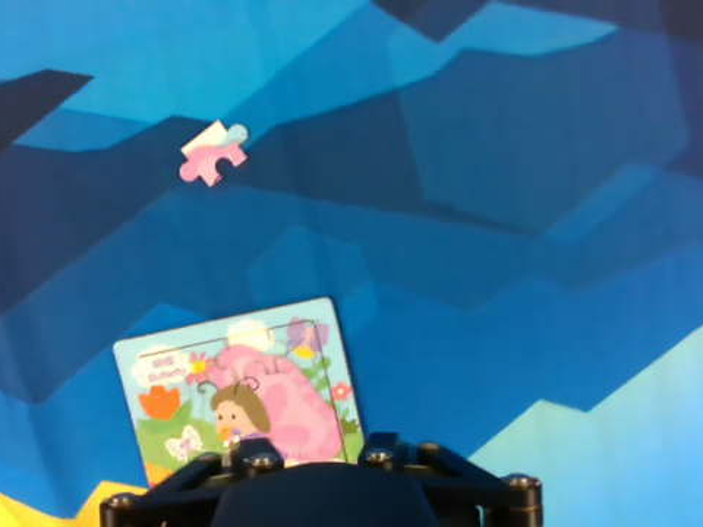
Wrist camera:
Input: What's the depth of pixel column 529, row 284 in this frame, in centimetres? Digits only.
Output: 43.9
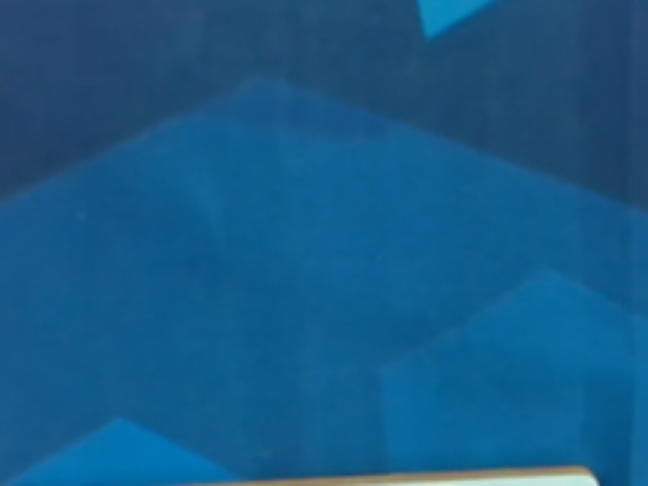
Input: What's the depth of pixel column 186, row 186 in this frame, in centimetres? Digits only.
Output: 25.5
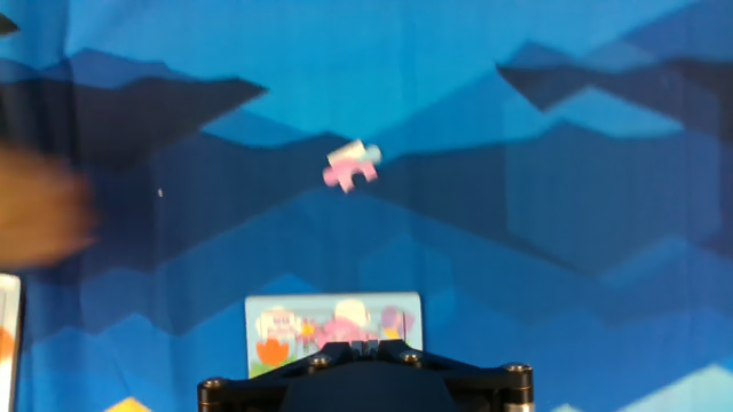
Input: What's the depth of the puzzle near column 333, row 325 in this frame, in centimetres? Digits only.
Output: 44.2
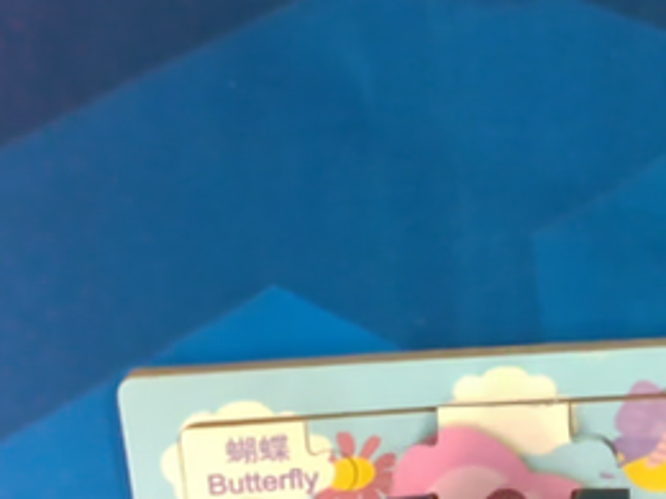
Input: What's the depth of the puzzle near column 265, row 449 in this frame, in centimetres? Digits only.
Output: 28.3
